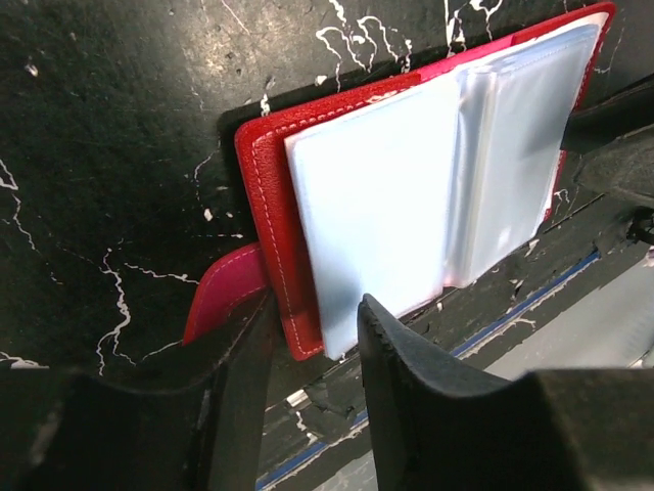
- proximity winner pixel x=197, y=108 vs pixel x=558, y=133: pixel x=197, y=108
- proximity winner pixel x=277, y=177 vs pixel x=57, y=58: pixel x=57, y=58
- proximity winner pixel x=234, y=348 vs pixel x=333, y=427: pixel x=234, y=348
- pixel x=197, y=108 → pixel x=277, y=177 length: 27mm
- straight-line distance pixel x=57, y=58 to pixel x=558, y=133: 178mm
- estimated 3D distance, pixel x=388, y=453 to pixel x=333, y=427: 171mm
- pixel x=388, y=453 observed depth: 82mm
